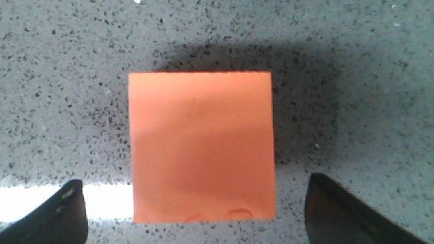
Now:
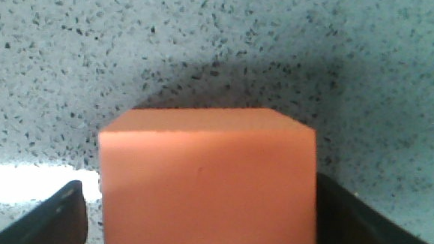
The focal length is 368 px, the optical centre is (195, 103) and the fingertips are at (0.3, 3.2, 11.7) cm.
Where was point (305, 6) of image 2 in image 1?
[273, 3]
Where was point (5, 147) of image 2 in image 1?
[49, 108]
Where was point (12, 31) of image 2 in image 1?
[57, 21]
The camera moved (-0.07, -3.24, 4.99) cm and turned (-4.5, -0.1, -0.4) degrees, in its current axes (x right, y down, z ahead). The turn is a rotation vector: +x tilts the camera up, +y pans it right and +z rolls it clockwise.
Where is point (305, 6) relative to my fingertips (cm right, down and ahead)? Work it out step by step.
Match in image 1: (273, 3)
Lens distortion: small
With the camera's turn undone = (273, 3) rotated by (4.5, 0.1, 0.4) degrees = (276, -28)
Parallax in y = -28 − 6 = -34 px
Pixels from centre = -28 − 103 = -131 px
Depth = (focal length × move down − pixels from centre × move ahead) / parallax = (368 × (-3.24) − (-131) × 4.99) / (-34) = (-1192.32 − (-653.69)) / (-34) = -538.63 / (-34) = 15.8 cm
Right of the camera = (x − centre x) × depth / focal length = (305 − 195) × 15.8 / 368 = 4.7 cm
Down from the camera = (y − centre y) × depth / focal length = (6 − 103) × 15.8 / 368 = -4.2 cm
Offset = (right, down, depth) − fingertips = (4.7, -4.2, 15.8) − (0.3, 3.2, 11.7) = (4.4, -7.4, 4.1) cm
Between the fingers? no
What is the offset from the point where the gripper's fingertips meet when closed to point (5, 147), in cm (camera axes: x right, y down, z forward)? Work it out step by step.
Match in image 1: (49, 108)
Lens distortion: small
With the camera's turn undone = (49, 108) rotated by (4.5, 0.1, 0.4) degrees = (50, 78)
Parallax in y = 78 − 147 = -69 px
Pixels from centre = 78 − 103 = -25 px
Depth = (focal length × move down − pixels from centre × move ahead) / parallax = (368 × (-3.24) − (-25) × 4.99) / (-69) = (-1192.32 − (-124.75)) / (-69) = -1067.57 / (-69) = 15.5 cm
Right of the camera = (x − centre x) × depth / focal length = (5 − 195) × 15.5 / 368 = -8.0 cm
Down from the camera = (y − centre y) × depth / focal length = (147 − 103) × 15.5 / 368 = 1.9 cm
Offset = (right, down, depth) − fingertips = (-8.0, 1.9, 15.5) − (0.3, 3.2, 11.7) = (-8.3, -1.3, 3.8) cm
Between the fingers? no
